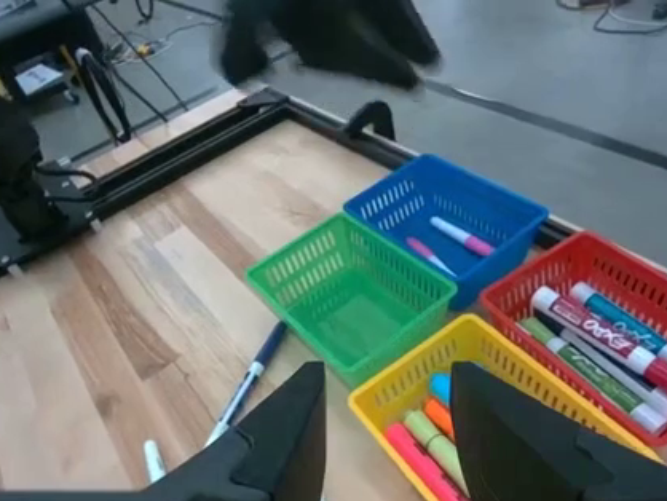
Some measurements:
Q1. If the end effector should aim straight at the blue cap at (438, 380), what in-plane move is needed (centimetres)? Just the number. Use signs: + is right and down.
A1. [+5.9, +13.3]

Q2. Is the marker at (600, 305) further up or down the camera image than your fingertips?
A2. up

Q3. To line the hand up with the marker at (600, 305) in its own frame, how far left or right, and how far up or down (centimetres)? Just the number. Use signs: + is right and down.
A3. [+19.2, +9.6]

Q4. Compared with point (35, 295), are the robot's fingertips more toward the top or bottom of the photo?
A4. bottom

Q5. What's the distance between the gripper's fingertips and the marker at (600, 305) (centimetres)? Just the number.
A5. 34.8

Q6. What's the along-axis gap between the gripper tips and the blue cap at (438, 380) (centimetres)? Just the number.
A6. 22.4

